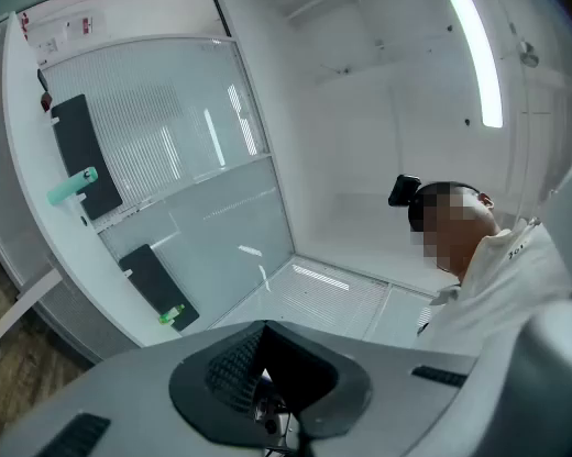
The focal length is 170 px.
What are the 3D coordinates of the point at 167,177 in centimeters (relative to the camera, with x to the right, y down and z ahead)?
(-82.2, -38.0, 98.3)

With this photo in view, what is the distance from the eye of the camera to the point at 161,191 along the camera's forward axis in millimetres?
962

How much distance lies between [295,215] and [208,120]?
1.356m

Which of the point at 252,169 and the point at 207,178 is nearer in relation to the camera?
the point at 207,178

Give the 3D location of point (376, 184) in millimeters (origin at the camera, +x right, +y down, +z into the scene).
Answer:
(773, -383, 1340)

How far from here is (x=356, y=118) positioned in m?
1.208

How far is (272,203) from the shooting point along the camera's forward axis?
5.827ft

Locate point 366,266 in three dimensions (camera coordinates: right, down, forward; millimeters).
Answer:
(870, 393, 1687)

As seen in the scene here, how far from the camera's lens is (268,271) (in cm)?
188.4

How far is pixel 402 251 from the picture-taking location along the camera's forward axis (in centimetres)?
140.0

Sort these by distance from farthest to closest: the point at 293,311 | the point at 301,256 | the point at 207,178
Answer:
the point at 301,256 > the point at 293,311 > the point at 207,178

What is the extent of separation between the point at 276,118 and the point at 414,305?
7.253 ft

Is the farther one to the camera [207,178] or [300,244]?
[300,244]

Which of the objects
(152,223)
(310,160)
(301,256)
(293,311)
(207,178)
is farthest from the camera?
(301,256)

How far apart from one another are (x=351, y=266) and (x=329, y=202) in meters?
0.736

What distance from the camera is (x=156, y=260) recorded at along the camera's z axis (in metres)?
0.954

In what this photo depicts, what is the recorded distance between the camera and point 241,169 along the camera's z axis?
56.46 inches

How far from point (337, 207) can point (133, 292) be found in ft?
6.207

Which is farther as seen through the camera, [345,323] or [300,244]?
[300,244]

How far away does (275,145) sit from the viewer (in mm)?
1645

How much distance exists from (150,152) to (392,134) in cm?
174.0

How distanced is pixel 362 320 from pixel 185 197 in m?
1.730

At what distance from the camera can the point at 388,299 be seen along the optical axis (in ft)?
4.395
